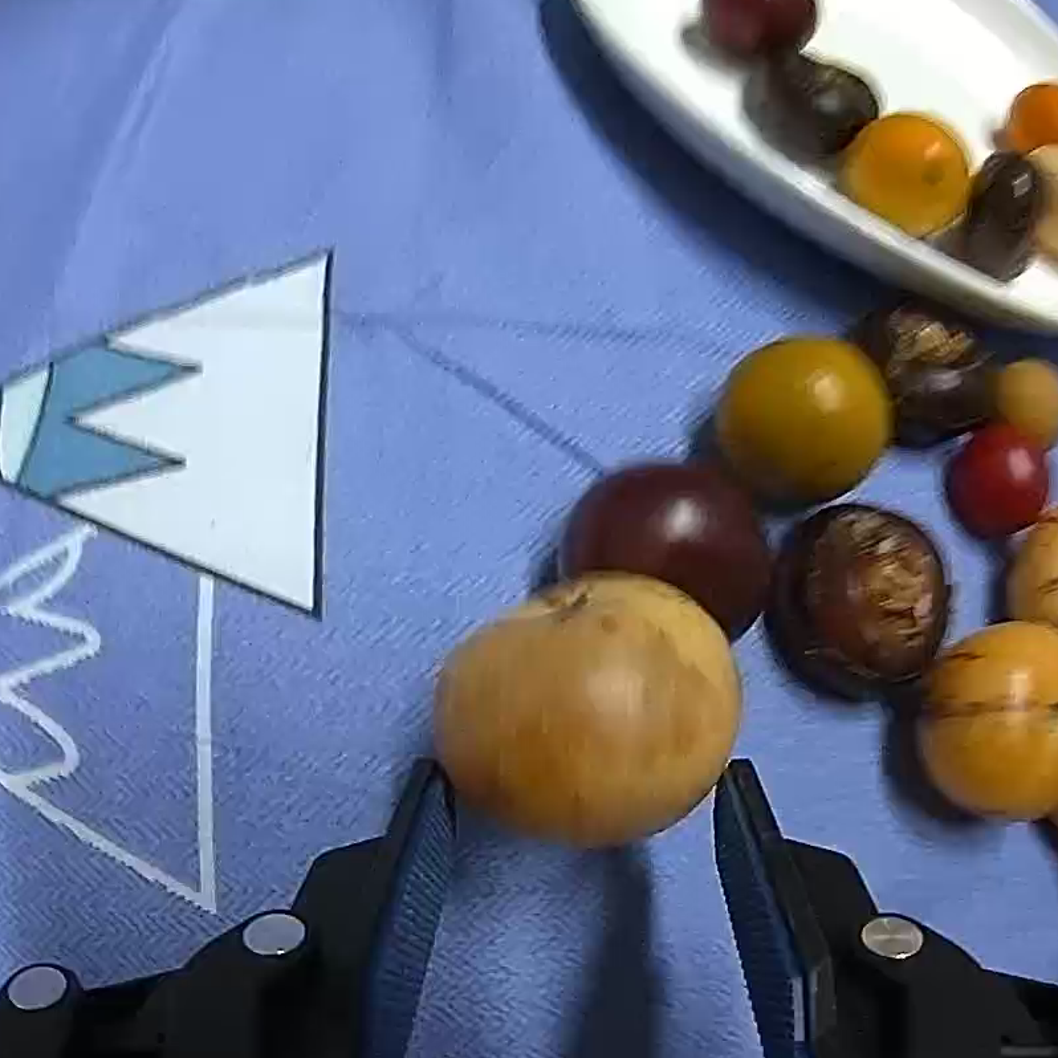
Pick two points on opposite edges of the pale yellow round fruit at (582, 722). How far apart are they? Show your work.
Actual span ≈ 4.4 cm
Edge pixels: (457, 795), (725, 639)
Apparent span = sqrt((725 - 457)^2 + (795 - 639)^2) = 310 px
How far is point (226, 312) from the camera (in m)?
0.172
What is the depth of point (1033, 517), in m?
0.183
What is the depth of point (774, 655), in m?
0.173
